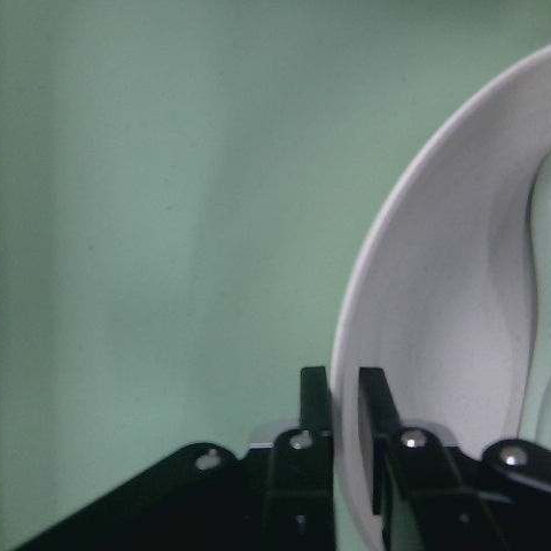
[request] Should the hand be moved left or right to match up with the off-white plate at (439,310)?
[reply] Right
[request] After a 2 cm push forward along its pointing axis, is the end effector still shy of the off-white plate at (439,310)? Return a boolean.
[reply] True
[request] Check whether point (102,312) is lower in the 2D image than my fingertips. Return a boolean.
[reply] False
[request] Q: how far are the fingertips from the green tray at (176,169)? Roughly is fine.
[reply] 8 cm
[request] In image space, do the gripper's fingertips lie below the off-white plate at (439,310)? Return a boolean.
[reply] True
